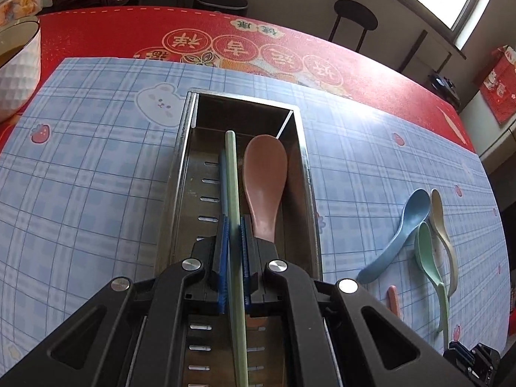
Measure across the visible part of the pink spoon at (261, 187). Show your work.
Physical size ≈ 3.1 cm
Edges: (244, 186), (283, 189)
Size in pixels = √((283 − 244)² + (189 − 186)²) = 39 px
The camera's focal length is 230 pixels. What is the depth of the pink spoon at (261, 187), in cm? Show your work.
Distance = focal length × physical size / size in pixels = 230 × 3.1 / 39 = 18.3 cm
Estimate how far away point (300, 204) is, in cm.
15.4
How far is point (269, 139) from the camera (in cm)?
18.8
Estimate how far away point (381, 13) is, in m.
0.86
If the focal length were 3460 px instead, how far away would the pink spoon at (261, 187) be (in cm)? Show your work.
Distance = focal length × physical size / size in pixels = 3460 × 3.1 / 39 = 275.0 cm
